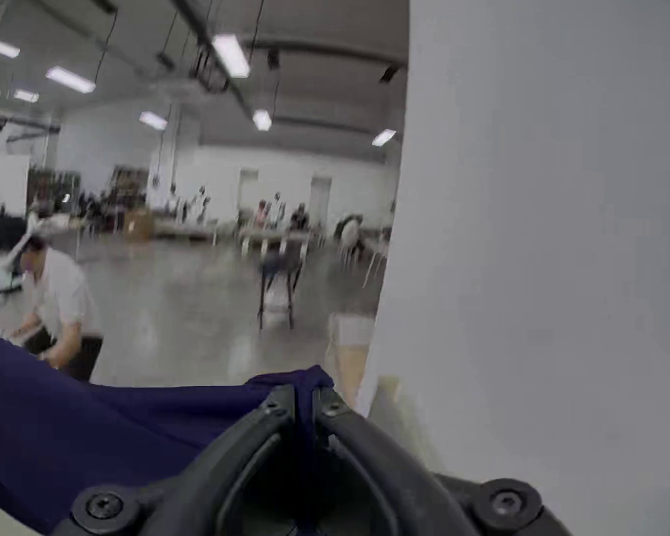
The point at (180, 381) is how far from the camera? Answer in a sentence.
In camera coordinates, the point at (180, 381) has a depth of 6.3 feet.

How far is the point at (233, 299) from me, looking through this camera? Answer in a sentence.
Measured from the camera, the point at (233, 299) is 12.7 feet away.

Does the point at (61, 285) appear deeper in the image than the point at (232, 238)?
nope

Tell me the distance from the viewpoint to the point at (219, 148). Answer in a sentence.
The camera's distance to the point at (219, 148) comes out to 24.6 feet.

